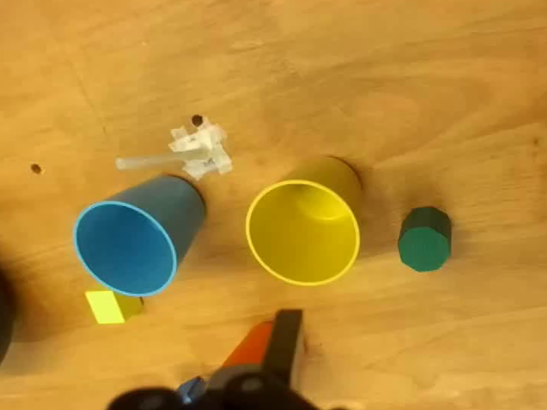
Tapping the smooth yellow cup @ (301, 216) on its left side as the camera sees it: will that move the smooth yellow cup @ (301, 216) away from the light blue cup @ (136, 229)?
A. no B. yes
B. yes
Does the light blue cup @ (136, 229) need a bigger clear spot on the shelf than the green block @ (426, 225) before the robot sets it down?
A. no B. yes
B. yes
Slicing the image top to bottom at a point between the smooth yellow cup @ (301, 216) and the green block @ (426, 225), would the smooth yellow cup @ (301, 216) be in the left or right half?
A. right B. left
B. left
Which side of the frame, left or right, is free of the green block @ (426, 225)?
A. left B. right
A. left
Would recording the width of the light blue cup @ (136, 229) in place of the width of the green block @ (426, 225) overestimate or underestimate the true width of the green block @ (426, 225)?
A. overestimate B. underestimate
A. overestimate
